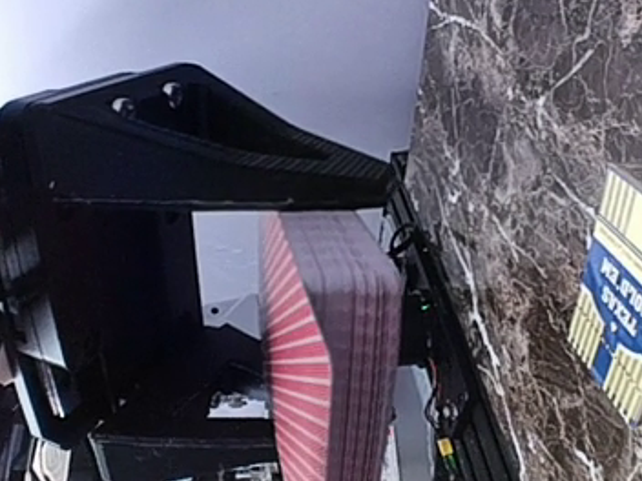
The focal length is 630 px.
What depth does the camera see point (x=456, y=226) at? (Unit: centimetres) 48.5 centimetres
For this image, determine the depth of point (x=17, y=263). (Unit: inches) 5.6 inches
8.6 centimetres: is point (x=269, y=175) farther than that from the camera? yes
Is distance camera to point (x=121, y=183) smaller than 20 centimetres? yes
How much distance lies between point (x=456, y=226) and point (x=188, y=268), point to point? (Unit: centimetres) 32.3 centimetres
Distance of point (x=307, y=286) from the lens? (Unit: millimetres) 104 millimetres
